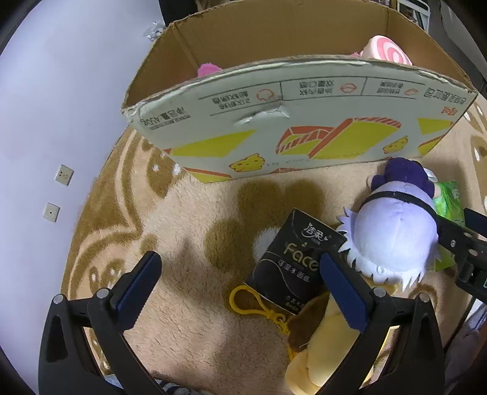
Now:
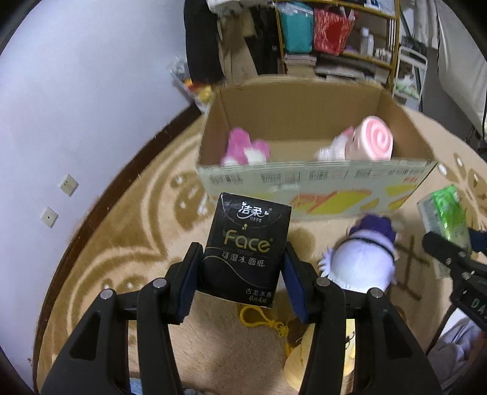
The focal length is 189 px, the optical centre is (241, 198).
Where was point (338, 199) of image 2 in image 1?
[353, 133]
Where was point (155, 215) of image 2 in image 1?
[128, 186]
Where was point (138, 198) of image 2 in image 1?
[112, 171]
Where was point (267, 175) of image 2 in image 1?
[223, 97]
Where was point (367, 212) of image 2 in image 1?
[392, 155]
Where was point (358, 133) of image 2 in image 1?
[367, 51]
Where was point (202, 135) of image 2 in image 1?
[137, 71]
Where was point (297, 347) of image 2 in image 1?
[302, 353]
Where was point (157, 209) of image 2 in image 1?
[130, 179]
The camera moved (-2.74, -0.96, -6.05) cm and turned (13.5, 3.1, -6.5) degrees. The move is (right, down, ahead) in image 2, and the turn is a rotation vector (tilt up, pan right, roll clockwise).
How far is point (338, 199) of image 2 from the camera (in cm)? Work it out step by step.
Same point in image 1: (353, 133)
Lens distortion: too large to triangulate
Estimated depth ≈ 17.1 cm
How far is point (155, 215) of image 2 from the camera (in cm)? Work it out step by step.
Same point in image 1: (128, 186)
Lens distortion: too large to triangulate
Estimated depth ≈ 26.8 cm
